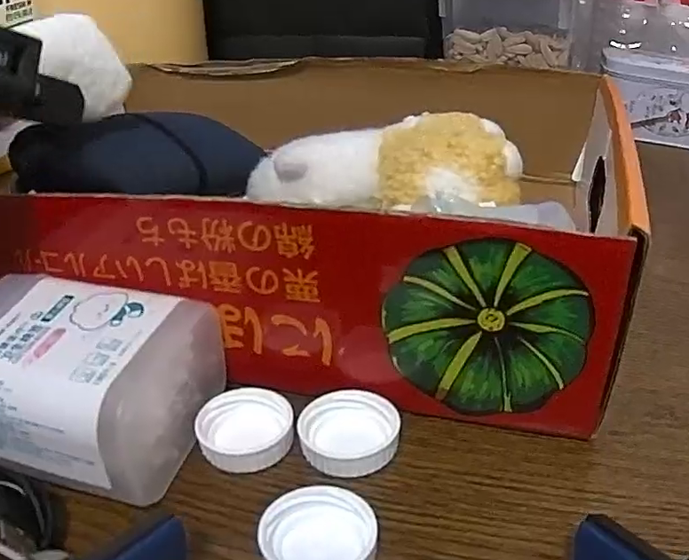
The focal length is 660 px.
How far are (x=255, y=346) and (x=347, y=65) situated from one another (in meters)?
0.233

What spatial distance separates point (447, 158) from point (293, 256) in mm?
84

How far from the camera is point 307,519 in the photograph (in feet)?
0.526

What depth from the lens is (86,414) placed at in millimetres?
157

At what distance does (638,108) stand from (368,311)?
1.219 ft

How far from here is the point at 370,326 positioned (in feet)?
0.632

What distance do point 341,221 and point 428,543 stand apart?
0.291ft

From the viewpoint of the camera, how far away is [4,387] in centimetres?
16.4

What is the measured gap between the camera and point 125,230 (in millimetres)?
201

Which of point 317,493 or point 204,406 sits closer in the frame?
point 317,493

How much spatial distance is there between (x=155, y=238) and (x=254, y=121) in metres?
0.242

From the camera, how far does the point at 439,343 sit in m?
0.188

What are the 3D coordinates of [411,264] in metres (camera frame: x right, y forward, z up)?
(0.018, 0.178, 0.004)

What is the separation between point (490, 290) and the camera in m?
0.174

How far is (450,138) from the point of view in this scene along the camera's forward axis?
0.248 metres

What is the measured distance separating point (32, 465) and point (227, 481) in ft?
0.193

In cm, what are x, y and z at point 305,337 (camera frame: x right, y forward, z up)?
(-1.2, 20.3, -1.8)

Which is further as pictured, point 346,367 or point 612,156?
point 612,156

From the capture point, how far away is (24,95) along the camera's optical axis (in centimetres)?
17.1

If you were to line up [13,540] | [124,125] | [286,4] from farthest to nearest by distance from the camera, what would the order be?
[286,4] → [124,125] → [13,540]

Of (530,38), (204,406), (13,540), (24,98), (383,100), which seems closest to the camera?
(13,540)

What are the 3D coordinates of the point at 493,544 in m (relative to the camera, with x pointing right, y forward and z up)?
(0.039, 0.161, -0.069)

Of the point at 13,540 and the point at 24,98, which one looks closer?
the point at 13,540
